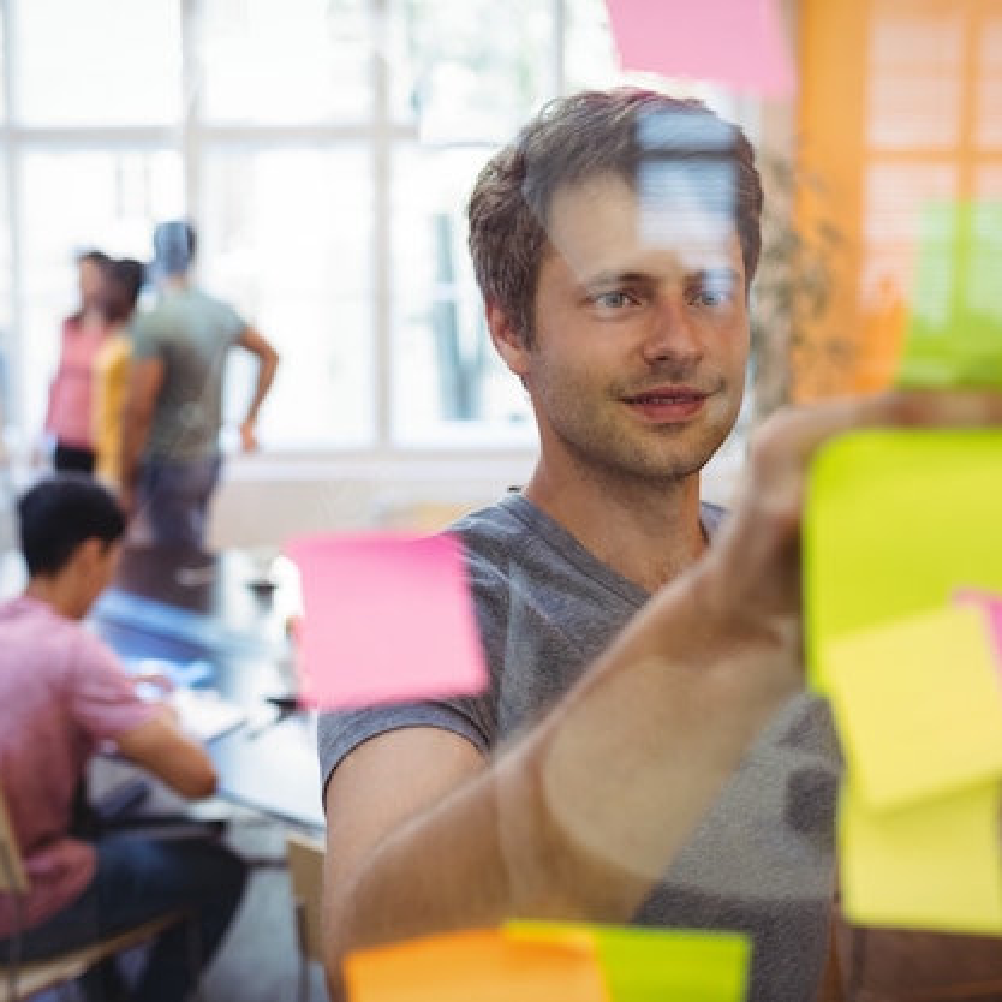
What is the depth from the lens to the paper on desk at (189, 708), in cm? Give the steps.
Edge pixels: (141, 683), (227, 733)
True size across the view ~ 14.1 cm
Size in pixels = sqrt((227 - 141)**2 + (733 - 683)**2) = 99 px
Focal length ~ 1220 px
Depth = focal length * true size / size in pixels = 1220 * 14.1 / 99 = 173.8 cm
